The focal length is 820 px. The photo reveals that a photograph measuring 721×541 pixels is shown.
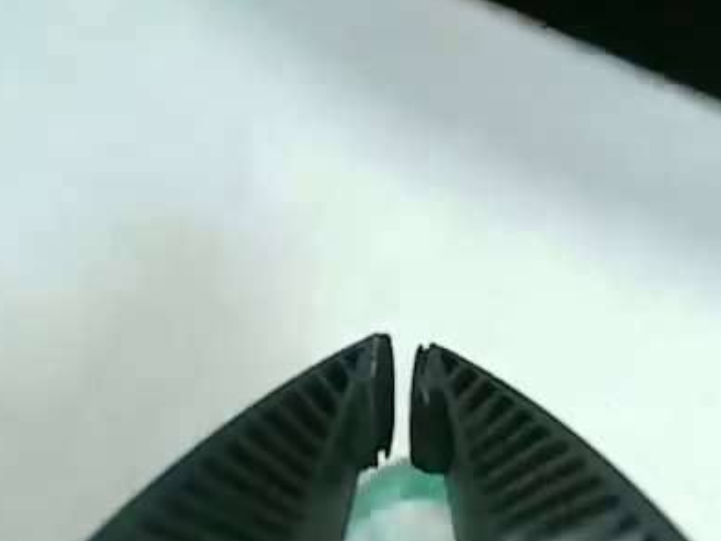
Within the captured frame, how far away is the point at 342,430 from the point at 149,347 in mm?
281

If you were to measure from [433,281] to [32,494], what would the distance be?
0.188m

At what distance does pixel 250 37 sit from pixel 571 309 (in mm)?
233

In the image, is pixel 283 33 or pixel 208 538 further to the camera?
pixel 283 33

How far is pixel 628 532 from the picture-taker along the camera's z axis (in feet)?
0.290

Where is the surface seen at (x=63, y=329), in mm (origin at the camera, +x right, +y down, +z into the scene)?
(-130, 25, 383)

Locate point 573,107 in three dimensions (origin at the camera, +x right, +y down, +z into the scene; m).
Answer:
(0.115, -0.089, 0.437)

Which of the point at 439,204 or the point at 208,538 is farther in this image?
the point at 439,204

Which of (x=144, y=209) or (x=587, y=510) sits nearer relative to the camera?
(x=587, y=510)

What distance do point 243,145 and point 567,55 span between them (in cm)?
18.7

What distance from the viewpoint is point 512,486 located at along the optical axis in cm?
9.8

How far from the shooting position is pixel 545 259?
39.5 centimetres

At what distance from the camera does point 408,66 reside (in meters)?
0.452

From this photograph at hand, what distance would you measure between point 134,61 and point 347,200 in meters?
0.147

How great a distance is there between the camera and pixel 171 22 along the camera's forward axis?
0.472 meters

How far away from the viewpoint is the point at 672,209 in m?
0.406

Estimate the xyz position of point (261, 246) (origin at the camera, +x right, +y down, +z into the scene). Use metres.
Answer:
(-0.047, -0.012, 0.401)

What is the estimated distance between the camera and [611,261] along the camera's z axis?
393 millimetres

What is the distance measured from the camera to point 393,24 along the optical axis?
0.465 meters

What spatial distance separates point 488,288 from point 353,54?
0.526 ft

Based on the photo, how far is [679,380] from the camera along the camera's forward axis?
1.190 feet
